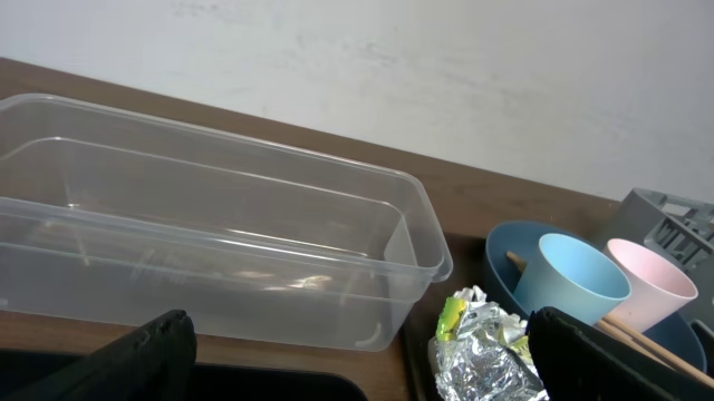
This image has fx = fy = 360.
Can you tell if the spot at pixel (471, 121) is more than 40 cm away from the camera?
yes
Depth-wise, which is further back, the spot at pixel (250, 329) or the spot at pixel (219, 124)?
The spot at pixel (219, 124), by depth.
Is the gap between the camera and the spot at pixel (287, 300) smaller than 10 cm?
no
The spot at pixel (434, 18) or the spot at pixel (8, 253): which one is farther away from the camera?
The spot at pixel (434, 18) is more distant.
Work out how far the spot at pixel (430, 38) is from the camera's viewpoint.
Roughly 52.9 cm.
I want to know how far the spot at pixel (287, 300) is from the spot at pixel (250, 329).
roughly 4.2 cm
